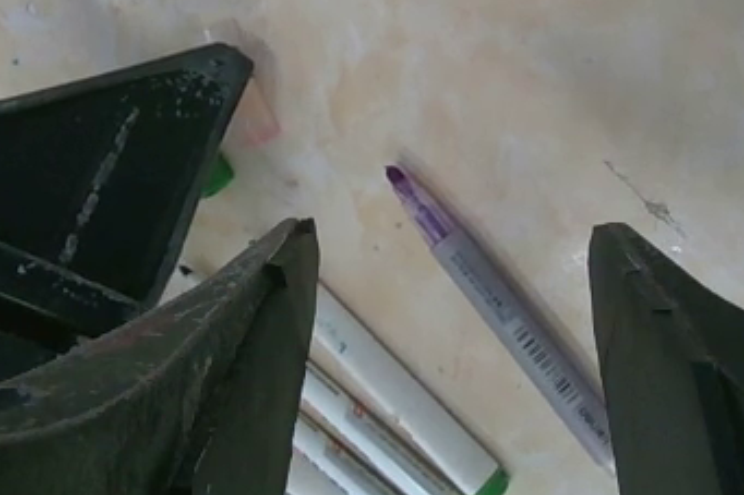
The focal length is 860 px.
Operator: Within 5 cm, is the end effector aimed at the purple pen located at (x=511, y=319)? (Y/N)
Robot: N
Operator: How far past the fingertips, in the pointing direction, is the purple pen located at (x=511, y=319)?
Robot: 3.3 cm along the approach axis.
